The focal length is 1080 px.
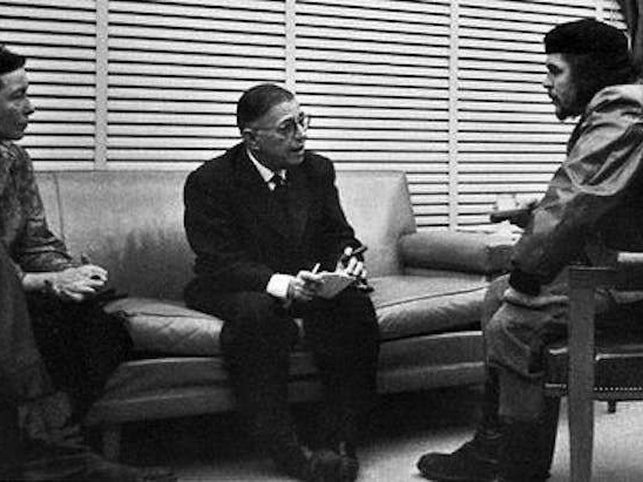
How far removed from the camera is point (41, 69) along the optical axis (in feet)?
14.8

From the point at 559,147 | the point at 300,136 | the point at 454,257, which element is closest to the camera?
the point at 300,136

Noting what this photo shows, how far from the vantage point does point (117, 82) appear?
15.3 ft

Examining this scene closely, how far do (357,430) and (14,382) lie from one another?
1535 mm

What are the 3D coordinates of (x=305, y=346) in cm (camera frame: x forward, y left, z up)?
(371, 5, -36)

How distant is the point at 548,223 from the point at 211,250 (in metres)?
1.32

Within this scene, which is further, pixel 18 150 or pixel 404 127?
pixel 404 127

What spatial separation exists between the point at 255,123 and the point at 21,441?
152 centimetres

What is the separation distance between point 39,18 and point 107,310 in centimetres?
145

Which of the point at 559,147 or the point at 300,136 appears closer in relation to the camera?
the point at 300,136

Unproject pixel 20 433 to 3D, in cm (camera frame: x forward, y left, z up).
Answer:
(300, 84, -54)

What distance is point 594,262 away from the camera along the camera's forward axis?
302cm

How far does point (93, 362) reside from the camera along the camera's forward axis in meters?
3.43

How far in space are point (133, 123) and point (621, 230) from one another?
7.65 ft

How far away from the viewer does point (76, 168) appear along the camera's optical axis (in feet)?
15.2

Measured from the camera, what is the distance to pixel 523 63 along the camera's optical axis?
5917mm

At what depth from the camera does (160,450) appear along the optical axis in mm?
3981

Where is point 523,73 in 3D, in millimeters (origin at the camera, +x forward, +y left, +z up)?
(5917, -1114, 923)

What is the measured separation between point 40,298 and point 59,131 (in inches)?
56.0

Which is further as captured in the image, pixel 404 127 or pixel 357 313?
pixel 404 127

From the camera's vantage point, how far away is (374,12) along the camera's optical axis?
5.33 meters

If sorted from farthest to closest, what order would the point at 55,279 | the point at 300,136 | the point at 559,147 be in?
the point at 559,147, the point at 300,136, the point at 55,279

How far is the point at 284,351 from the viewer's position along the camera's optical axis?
11.8ft
